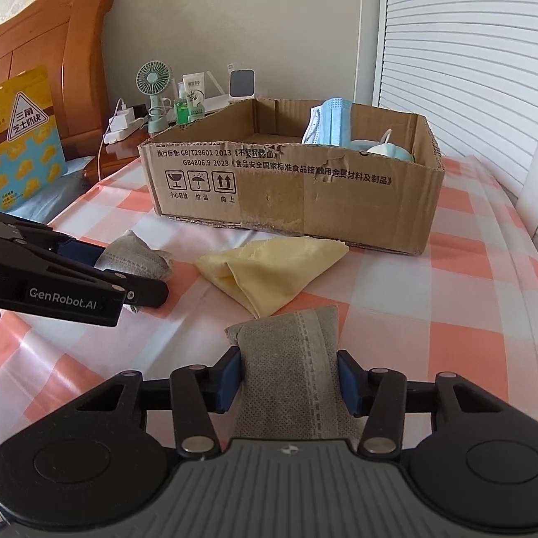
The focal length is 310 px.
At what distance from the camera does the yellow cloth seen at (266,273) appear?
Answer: 0.207 m
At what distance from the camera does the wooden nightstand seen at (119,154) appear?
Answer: 0.606 m
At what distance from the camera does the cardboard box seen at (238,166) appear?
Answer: 0.225 m
